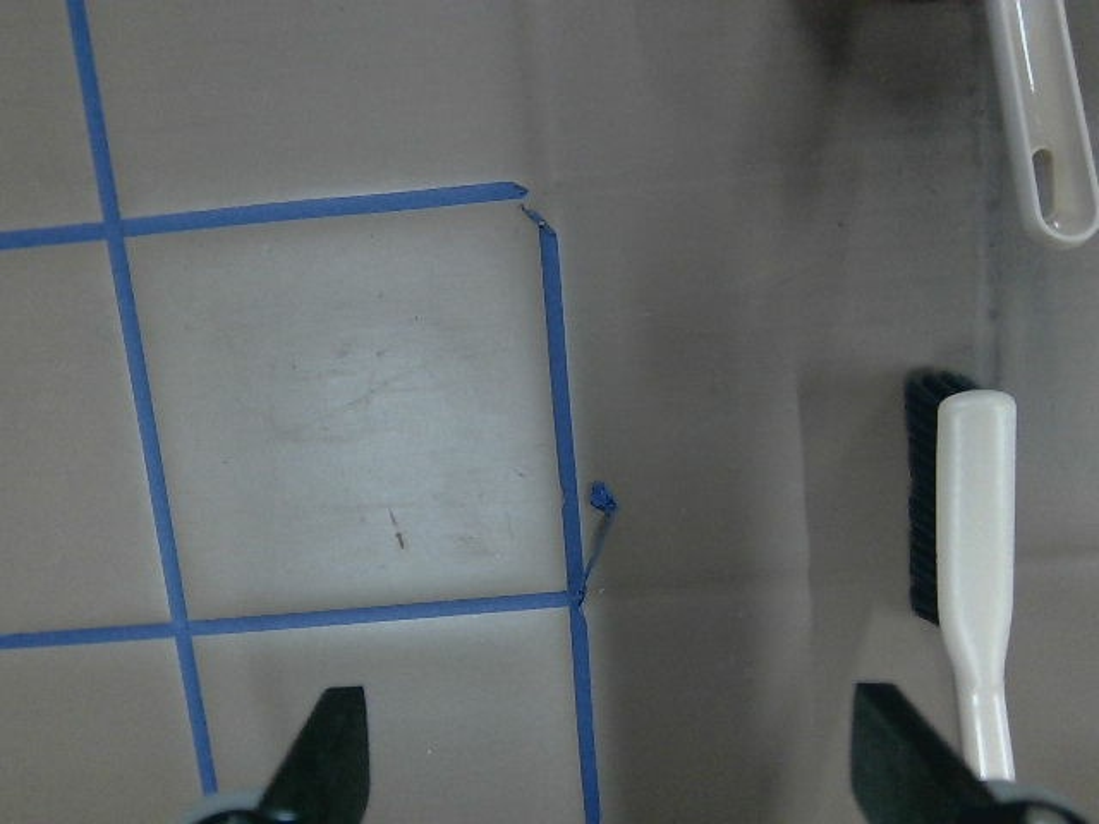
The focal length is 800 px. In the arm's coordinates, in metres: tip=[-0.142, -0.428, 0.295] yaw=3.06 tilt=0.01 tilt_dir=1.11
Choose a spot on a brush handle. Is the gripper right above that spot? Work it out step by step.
Brush handle: at (974, 454)
Where the gripper would land: (581, 448)
Gap right in the picture: about 0.198 m
Gap up in the picture: about 0.003 m
Picture right, in the arm's axes = (cos(yaw), sin(yaw)) = (cos(3.06), sin(3.06)) = (-0.997, 0.082)
Picture up, in the arm's axes = (-sin(yaw), cos(yaw)) = (-0.082, -0.997)
Move = gap right * picture right + gap up * picture up = 0.198 * (-0.997, 0.082) + 0.003 * (-0.082, -0.997) = (-0.198, 0.013) m
Goal = tip + move = (-0.142, -0.428) + (-0.198, 0.013) = (-0.340, -0.415) m
Length of the move = sqrt((-0.198)^2 + 0.013^2) = 0.198 m
Lined up (within 0.02 m)? 0.198 >= 0.02, so no
